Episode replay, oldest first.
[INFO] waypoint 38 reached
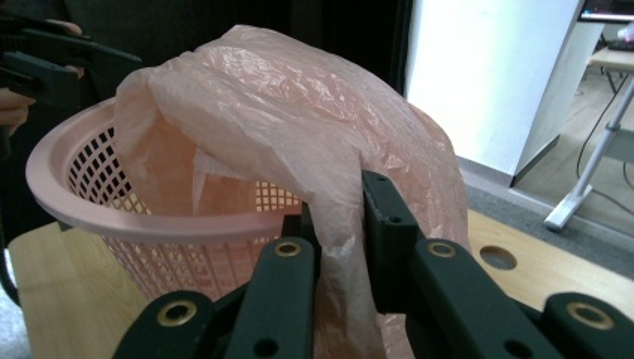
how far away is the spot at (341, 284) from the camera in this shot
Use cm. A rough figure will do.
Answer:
About 8 centimeters.
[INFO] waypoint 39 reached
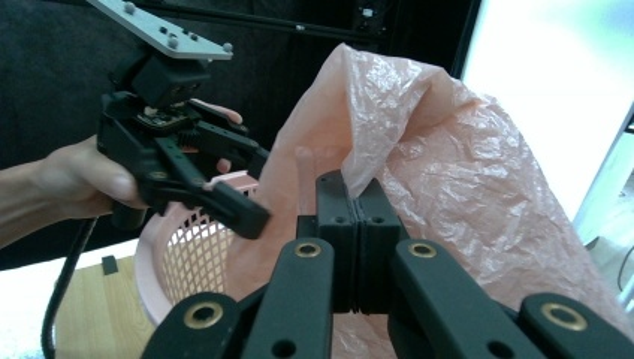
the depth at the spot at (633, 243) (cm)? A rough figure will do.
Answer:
About 211 centimeters.
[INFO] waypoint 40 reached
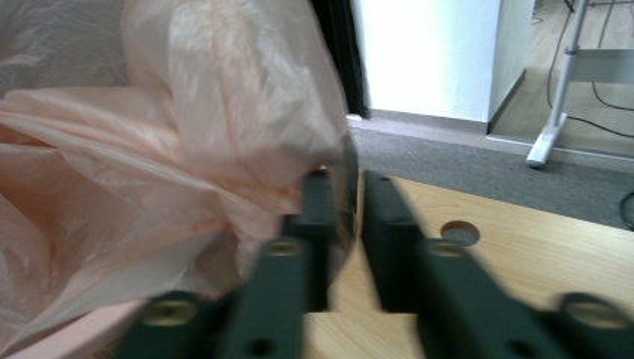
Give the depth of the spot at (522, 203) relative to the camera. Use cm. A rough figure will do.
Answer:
About 128 centimeters.
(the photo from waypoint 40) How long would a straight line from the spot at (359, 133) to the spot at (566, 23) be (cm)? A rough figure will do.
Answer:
About 235 centimeters.
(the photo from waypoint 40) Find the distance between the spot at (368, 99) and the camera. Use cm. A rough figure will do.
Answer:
About 205 centimeters.
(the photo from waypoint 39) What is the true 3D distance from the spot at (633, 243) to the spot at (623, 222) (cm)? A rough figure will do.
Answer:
About 35 centimeters.
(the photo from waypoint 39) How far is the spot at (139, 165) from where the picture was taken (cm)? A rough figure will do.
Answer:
About 20 centimeters.
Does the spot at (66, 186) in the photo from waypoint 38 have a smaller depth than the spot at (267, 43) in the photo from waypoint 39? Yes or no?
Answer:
Yes.
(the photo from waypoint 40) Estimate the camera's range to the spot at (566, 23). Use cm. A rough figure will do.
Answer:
About 283 centimeters.
